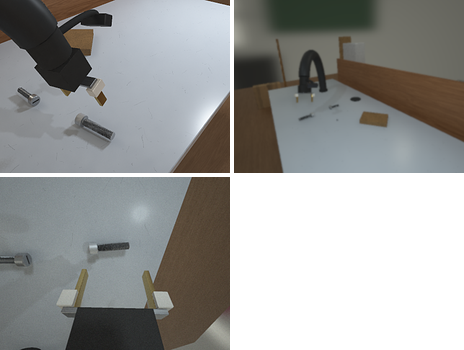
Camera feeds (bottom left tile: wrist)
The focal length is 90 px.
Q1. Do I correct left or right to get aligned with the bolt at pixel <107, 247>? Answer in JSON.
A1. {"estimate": "left"}

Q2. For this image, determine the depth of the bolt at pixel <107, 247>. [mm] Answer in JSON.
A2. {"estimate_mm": 219}

